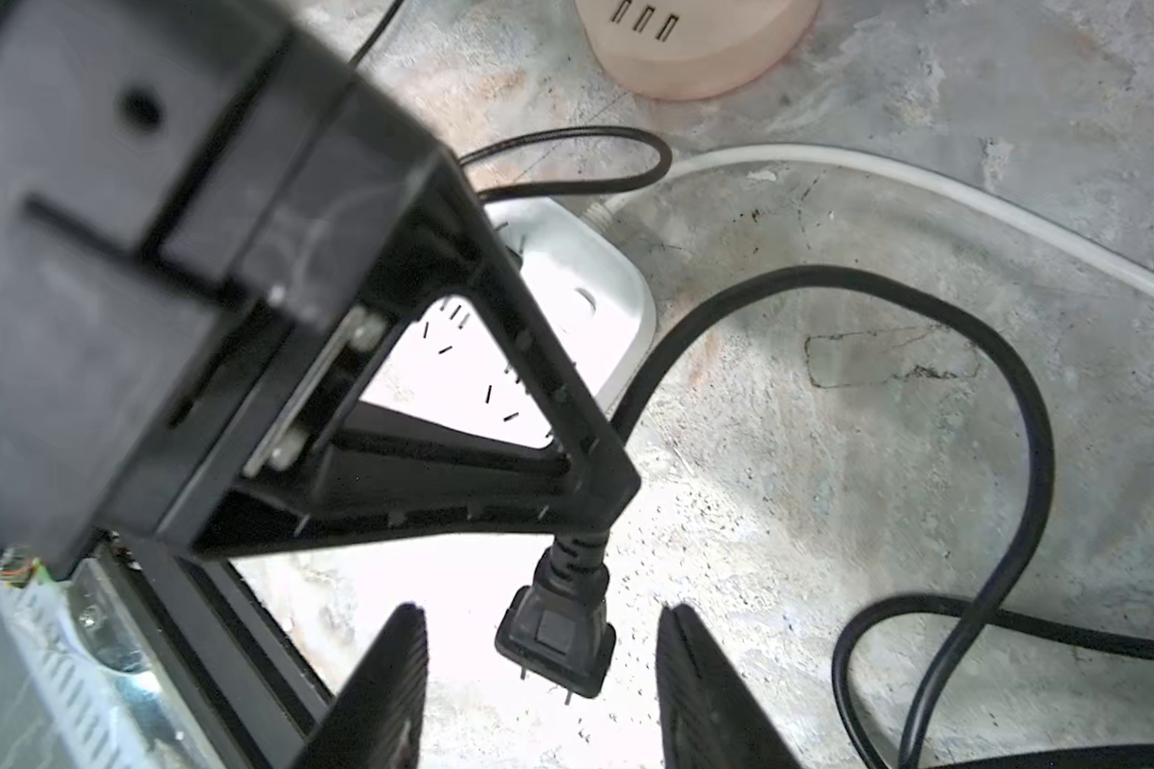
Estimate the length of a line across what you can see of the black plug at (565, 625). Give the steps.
True size ~ 3.3 cm
Endpoints: (541, 675), (606, 541)
Apparent size = sqrt((606 - 541)**2 + (675 - 541)**2) = 149 px
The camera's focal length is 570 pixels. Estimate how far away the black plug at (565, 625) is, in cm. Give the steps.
Depth = focal length * true size / apparent size = 570 * 3.3 / 149 = 12.6 cm
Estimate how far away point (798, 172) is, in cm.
23.9
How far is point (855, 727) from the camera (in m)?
0.189
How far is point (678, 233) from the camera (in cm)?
25.1
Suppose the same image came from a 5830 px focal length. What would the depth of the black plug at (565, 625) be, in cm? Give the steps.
Depth = focal length * true size / apparent size = 5830 * 3.3 / 149 = 129.1 cm
